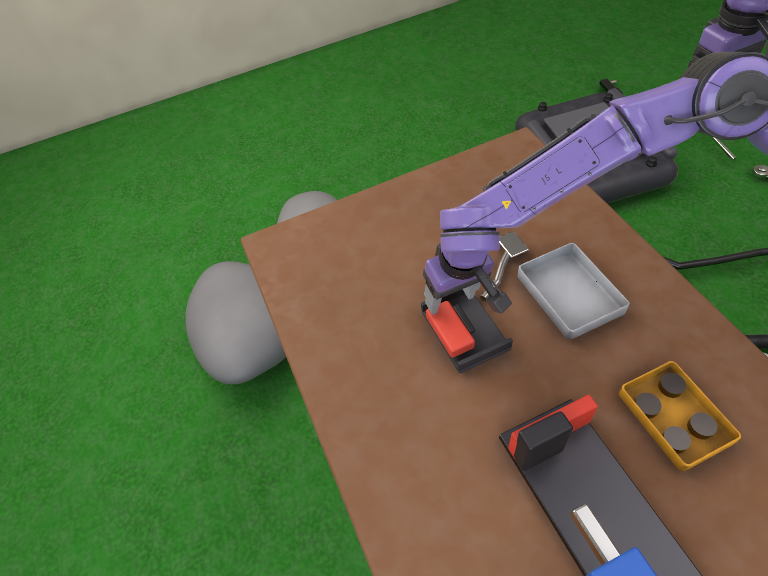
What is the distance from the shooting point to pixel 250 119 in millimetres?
2713

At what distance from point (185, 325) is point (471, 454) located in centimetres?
146.3

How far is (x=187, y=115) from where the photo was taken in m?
2.788

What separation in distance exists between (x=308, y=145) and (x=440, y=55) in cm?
92.5

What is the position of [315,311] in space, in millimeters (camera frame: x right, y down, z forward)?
(-126, 43, 1006)

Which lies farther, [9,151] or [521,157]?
[9,151]

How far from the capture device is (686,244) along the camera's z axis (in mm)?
1990

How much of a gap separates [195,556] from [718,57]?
1.629m

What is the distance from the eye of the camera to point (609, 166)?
65.4 cm

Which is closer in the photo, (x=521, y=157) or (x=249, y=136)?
(x=521, y=157)

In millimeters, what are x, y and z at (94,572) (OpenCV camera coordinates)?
(-808, 794, 1522)

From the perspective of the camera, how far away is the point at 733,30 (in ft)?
2.731

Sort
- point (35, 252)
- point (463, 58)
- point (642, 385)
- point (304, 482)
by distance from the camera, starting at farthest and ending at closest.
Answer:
point (463, 58)
point (35, 252)
point (304, 482)
point (642, 385)

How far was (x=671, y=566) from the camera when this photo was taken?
69.6cm

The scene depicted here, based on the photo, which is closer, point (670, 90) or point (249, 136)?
point (670, 90)

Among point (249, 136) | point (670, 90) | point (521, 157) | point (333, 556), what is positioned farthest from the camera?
point (249, 136)

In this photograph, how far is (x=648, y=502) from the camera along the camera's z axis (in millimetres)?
756

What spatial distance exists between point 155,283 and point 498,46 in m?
2.093

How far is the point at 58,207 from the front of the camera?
2.462 meters

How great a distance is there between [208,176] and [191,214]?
0.238 metres

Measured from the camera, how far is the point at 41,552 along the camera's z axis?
1569mm

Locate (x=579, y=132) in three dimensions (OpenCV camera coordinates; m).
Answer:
(0.237, -0.189, 0.662)

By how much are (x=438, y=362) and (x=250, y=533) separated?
96.7cm
